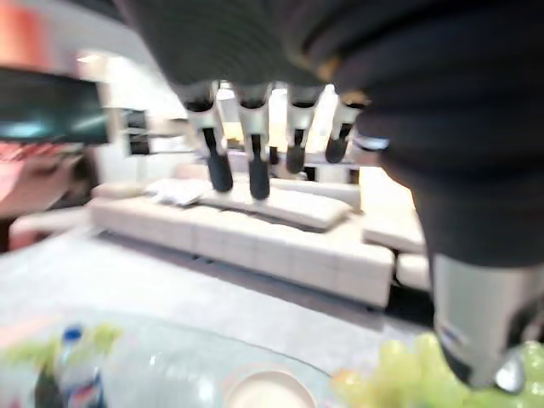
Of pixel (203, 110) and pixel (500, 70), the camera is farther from pixel (203, 110).
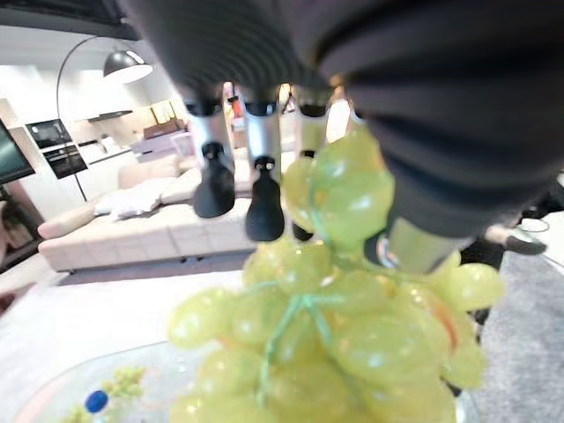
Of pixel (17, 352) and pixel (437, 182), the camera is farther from pixel (17, 352).
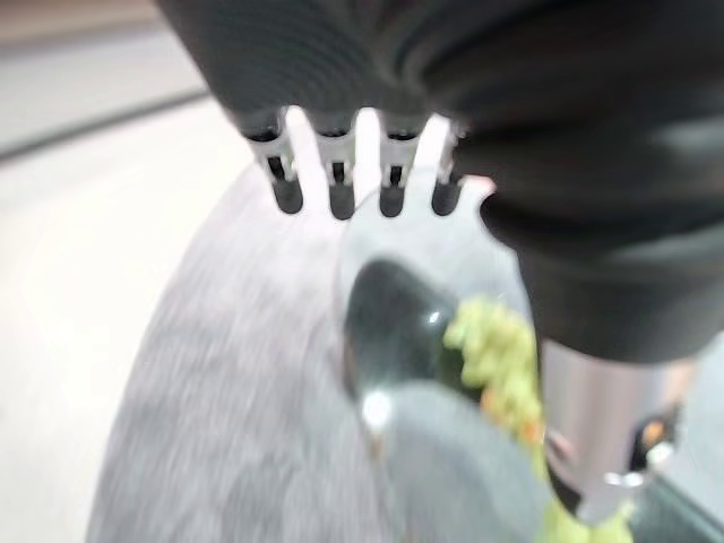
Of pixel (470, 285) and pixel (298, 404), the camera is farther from pixel (298, 404).
